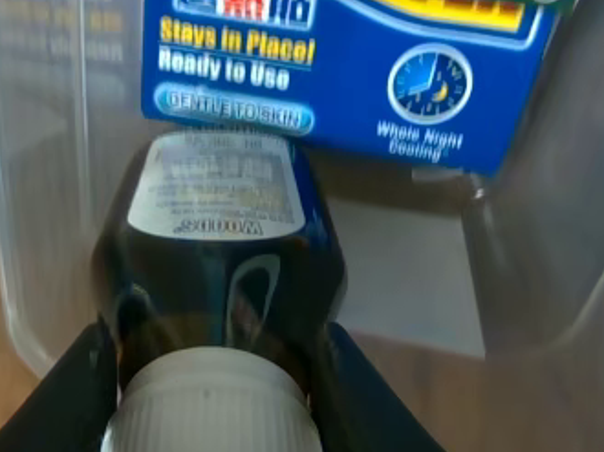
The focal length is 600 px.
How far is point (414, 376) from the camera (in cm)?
24.8
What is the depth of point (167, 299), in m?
0.090
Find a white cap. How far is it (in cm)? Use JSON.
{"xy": [211, 427], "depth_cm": 6.9}
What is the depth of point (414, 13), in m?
0.147
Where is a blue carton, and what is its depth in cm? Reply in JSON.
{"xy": [387, 72], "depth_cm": 15.5}
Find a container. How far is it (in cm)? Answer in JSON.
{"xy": [577, 286], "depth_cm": 21.1}
